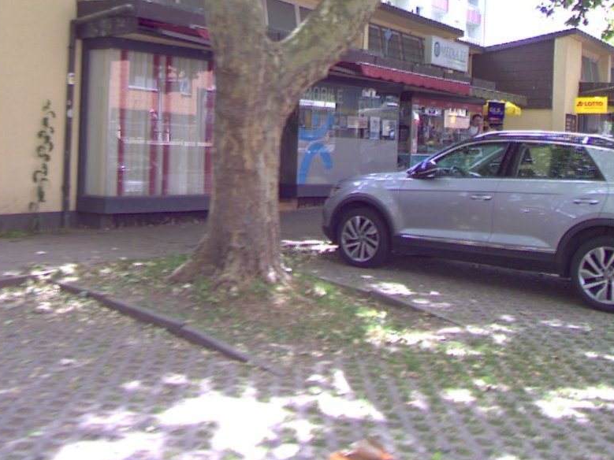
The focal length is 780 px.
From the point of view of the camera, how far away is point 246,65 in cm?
617

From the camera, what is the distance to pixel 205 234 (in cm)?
676

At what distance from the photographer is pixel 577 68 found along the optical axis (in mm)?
22113

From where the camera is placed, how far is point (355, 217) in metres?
9.05

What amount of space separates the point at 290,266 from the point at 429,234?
1618mm

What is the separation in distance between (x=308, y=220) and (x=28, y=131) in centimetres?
456

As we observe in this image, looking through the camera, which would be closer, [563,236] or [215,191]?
[215,191]

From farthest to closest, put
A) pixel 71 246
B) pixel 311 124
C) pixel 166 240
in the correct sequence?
pixel 311 124
pixel 166 240
pixel 71 246

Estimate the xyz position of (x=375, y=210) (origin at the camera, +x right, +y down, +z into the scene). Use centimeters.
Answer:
(73, -22, 883)

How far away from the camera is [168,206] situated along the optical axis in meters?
10.8

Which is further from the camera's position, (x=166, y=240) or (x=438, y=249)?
(x=166, y=240)

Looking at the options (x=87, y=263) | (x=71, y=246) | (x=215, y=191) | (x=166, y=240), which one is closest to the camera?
(x=215, y=191)

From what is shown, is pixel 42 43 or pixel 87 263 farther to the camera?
pixel 42 43

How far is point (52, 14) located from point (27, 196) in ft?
7.55

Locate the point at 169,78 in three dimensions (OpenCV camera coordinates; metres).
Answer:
(-1.93, -2.04, 10.71)

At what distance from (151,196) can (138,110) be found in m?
1.15

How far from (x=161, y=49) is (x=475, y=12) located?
6638cm

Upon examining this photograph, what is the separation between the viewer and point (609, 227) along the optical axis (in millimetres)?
7686

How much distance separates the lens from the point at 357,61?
14301mm

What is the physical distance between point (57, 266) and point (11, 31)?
12.0 ft

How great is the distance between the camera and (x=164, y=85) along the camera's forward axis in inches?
422

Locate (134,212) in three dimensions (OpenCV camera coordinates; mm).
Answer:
(-2460, -234, 10976)

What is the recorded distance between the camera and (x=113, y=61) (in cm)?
1001
